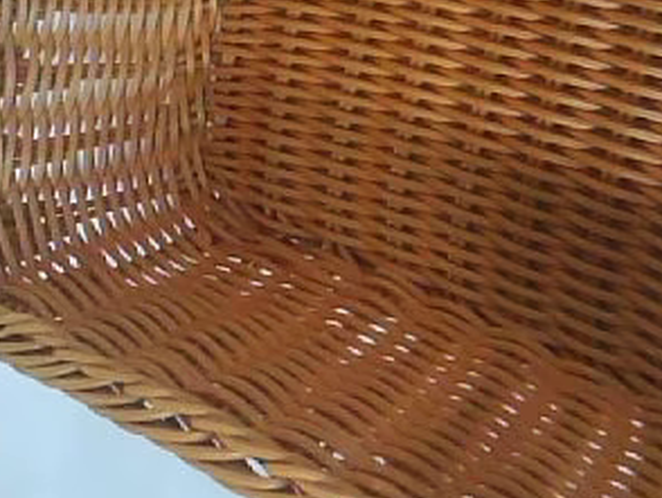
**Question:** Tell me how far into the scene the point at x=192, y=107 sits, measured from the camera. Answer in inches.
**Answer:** 14.6 inches.

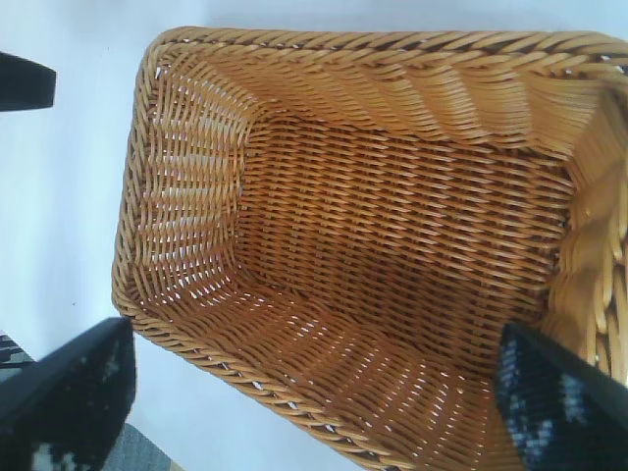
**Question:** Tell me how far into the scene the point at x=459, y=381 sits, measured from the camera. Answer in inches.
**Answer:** 10.9 inches.

